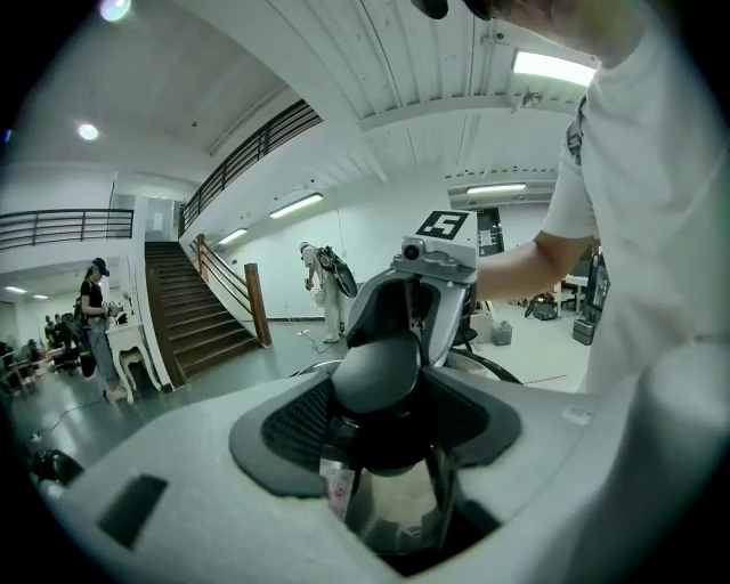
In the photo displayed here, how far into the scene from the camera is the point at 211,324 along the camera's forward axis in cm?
218.8

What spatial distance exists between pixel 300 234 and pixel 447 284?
12.419 ft

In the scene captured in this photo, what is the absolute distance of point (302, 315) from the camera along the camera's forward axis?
3.712 meters

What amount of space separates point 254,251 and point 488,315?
5.158 m

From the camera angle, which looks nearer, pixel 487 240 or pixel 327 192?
pixel 327 192

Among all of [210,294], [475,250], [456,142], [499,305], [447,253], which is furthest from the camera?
[499,305]

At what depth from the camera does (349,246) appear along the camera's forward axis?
3.090 meters

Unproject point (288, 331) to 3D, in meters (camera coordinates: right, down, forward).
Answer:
(-1.560, 0.798, 3.064)

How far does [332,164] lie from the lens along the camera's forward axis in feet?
7.387

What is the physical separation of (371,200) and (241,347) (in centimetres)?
319.8

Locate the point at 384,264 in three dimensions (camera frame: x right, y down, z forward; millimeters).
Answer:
(262, -441, 2913)

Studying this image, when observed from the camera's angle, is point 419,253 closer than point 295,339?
Yes

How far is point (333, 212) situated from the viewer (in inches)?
122.19

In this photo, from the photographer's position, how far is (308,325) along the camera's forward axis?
329.9cm

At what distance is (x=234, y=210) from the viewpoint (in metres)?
2.888

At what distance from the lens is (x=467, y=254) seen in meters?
0.162

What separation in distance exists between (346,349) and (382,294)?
211.2 cm

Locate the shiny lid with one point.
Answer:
(394, 508)
